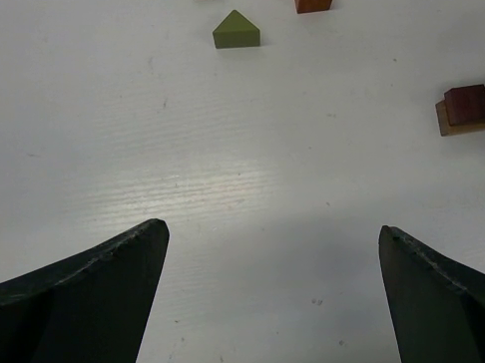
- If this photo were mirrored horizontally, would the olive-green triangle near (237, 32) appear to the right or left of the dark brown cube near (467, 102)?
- right
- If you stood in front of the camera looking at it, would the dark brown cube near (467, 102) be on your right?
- no
